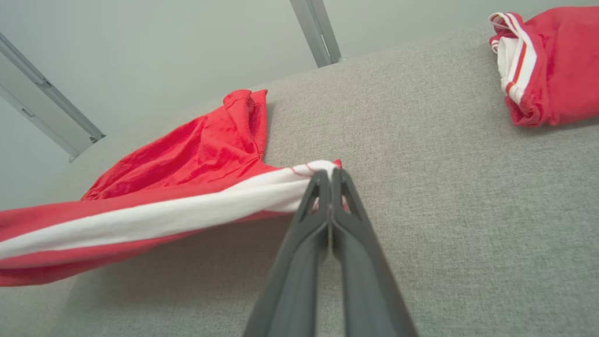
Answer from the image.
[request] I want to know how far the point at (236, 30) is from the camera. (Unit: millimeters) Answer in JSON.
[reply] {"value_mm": 678}
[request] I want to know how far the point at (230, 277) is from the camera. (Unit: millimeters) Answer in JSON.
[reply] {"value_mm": 214}
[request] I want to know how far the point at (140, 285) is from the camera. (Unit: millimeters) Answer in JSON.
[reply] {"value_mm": 267}
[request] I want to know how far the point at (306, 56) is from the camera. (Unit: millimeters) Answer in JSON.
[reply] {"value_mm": 697}
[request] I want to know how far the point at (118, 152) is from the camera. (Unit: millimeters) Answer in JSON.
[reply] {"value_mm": 509}
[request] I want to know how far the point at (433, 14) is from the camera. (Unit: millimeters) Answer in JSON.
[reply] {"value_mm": 565}
